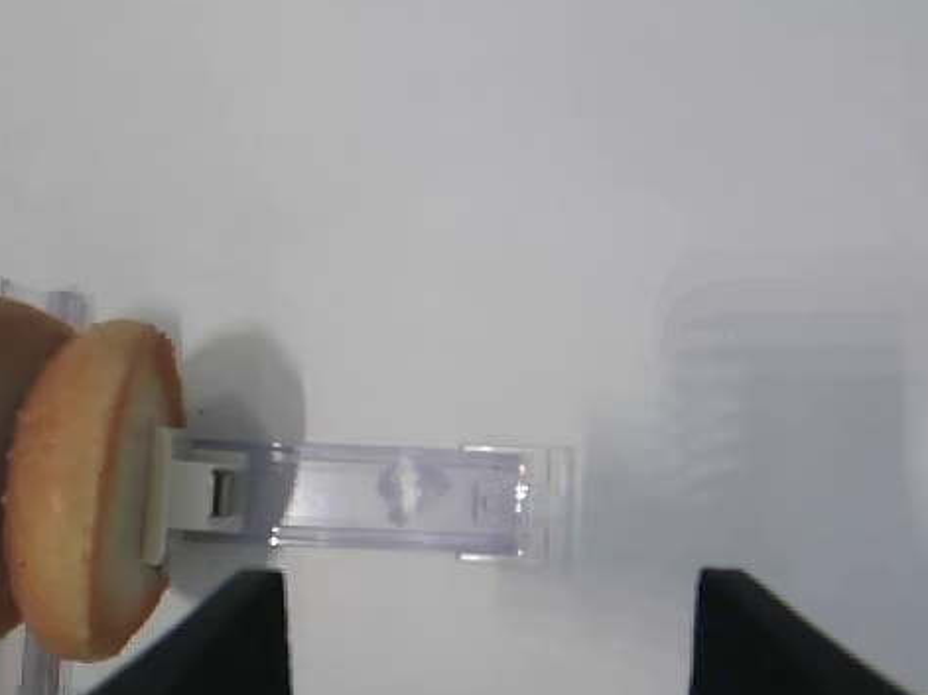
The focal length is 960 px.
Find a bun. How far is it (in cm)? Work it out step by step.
Location: (85, 591)
Opposite edges: (72, 658), (110, 322)
Apparent size = √((110 - 72)² + (658 - 322)²) = 338 px
Actual size ≈ 8.7 cm
Distance from the camera = focal length × actual size / apparent size = 960 × 8.7 / 338 = 24.7 cm
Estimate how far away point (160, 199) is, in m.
0.328
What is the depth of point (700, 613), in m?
0.115
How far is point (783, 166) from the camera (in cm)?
31.6
